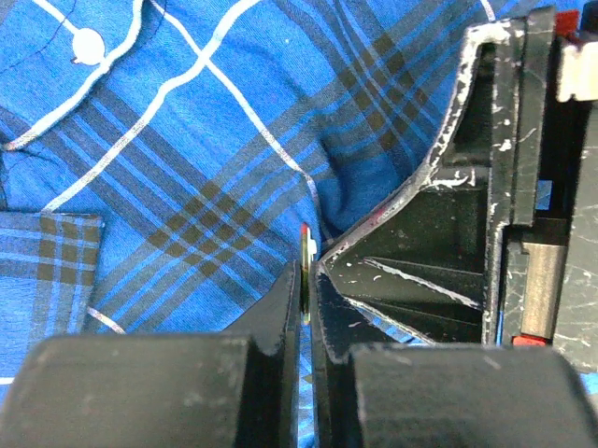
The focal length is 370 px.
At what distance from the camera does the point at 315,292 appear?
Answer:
11.0cm
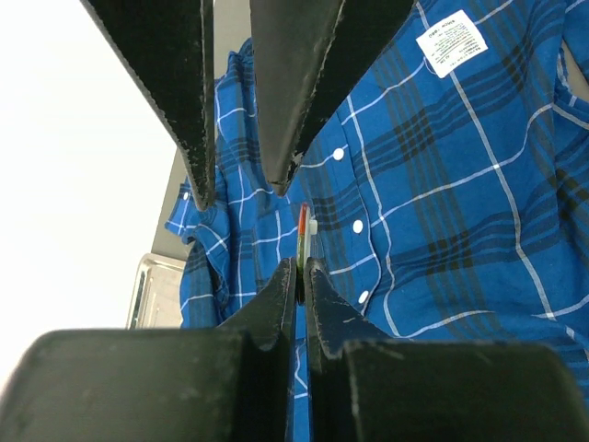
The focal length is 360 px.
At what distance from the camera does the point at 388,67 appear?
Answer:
36.3cm
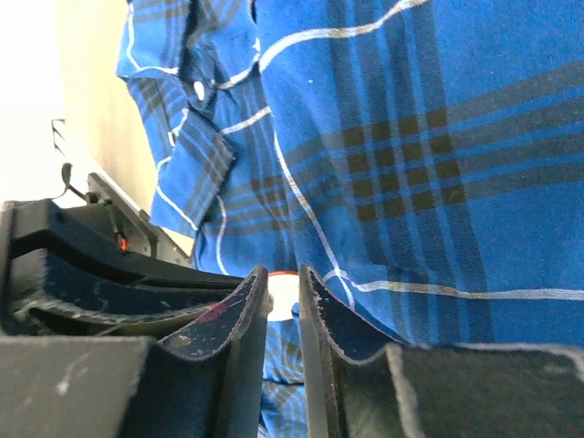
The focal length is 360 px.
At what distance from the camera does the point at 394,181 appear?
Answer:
12.9cm
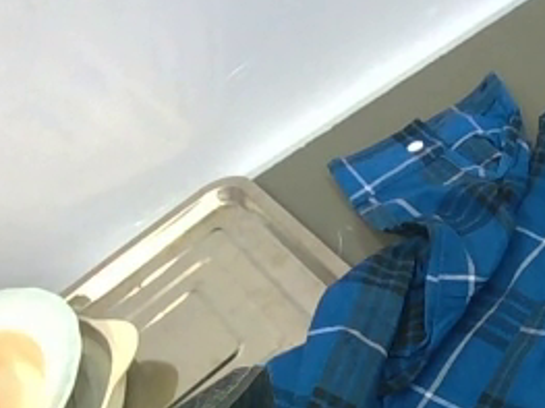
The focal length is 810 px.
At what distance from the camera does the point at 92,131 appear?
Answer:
65.9cm
